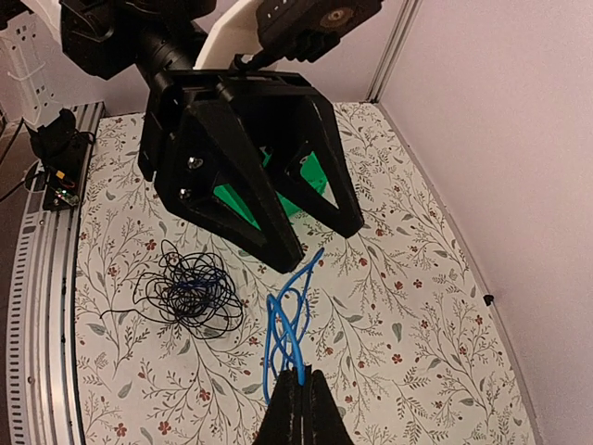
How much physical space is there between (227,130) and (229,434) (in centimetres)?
38.8

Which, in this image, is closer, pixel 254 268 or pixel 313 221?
pixel 254 268

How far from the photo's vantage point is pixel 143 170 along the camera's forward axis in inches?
6.27

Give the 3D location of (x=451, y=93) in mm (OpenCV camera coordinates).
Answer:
(329, -272, 585)

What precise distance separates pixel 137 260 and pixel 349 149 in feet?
1.588

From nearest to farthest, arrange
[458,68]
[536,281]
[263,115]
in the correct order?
[263,115] → [536,281] → [458,68]

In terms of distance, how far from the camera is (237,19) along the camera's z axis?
0.404 feet

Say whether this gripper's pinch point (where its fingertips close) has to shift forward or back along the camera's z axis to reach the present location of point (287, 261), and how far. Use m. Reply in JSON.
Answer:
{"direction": "forward", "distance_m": 0.038}

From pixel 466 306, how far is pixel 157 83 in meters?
0.582

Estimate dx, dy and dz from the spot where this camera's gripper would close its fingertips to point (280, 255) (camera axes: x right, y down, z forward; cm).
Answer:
(-0.9, -3.8, 3.9)

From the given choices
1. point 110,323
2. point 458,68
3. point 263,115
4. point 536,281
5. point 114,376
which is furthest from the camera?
point 458,68

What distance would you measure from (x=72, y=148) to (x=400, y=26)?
79.1 centimetres

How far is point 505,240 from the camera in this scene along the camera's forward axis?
0.510 metres

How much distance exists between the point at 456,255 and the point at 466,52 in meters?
0.416

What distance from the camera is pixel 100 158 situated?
21.42 inches

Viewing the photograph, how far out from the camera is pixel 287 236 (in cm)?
12.9

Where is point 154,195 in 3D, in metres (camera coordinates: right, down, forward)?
(-0.256, -0.045, 0.524)

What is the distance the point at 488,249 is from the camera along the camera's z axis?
0.553 meters

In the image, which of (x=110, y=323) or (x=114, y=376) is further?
(x=110, y=323)

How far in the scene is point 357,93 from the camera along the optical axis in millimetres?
843

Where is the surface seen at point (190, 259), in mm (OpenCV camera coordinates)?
(-168, 60, 471)

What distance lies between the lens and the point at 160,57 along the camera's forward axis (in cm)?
16.9

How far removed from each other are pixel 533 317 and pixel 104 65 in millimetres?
696

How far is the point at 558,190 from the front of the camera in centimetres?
38.9

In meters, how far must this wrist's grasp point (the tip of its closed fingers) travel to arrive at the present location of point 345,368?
0.371

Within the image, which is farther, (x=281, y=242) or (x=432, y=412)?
(x=432, y=412)

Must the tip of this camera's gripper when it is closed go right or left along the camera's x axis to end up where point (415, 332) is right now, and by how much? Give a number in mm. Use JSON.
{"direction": "right", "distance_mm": 191}
